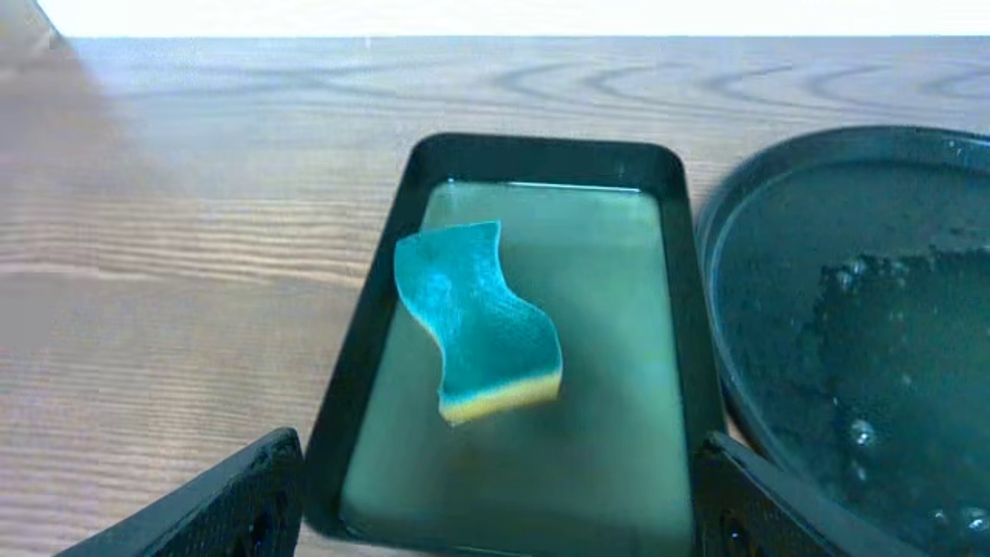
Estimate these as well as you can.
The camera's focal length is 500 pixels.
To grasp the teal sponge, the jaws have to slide left.
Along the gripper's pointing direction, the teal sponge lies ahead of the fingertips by 167 millimetres.
